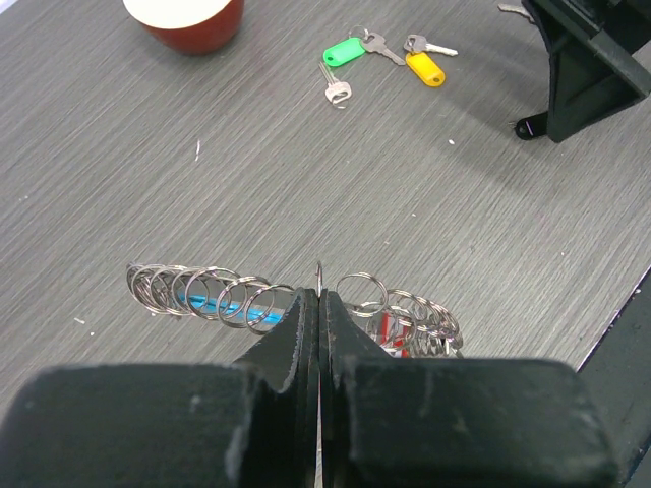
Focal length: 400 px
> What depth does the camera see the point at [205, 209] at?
approx. 365 mm
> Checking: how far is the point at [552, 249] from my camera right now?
approx. 328 mm
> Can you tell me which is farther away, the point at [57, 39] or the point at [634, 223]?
the point at [57, 39]
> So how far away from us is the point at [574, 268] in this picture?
approx. 322 mm
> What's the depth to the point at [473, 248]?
approx. 334 mm
